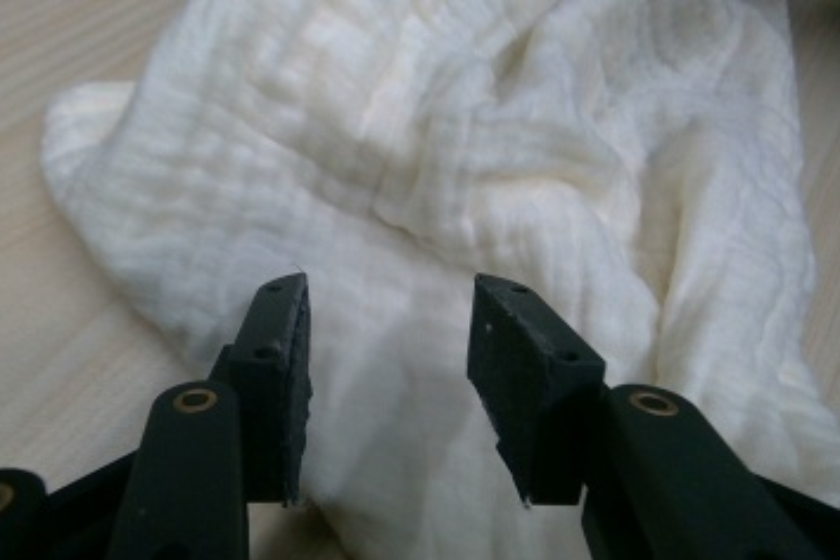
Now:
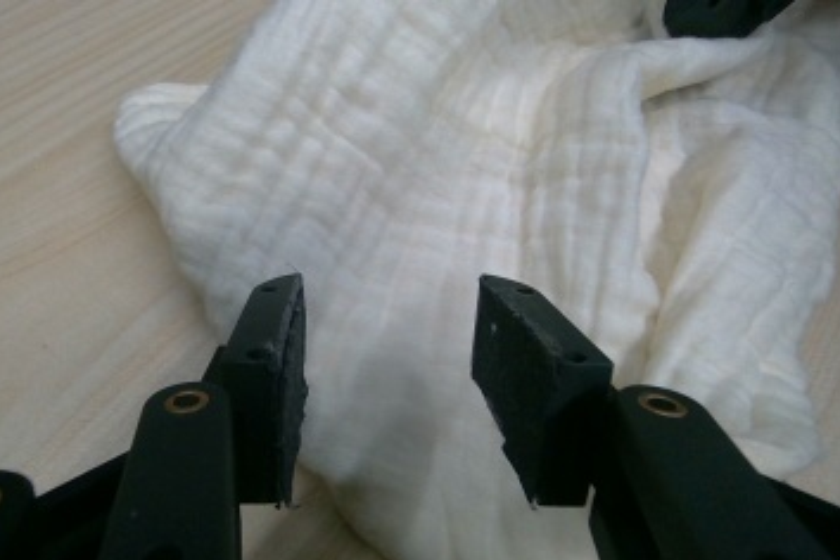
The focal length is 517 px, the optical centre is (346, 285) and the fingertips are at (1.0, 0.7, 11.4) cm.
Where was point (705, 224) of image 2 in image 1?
[694, 224]
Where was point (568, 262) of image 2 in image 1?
[547, 270]
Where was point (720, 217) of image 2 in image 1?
[707, 214]
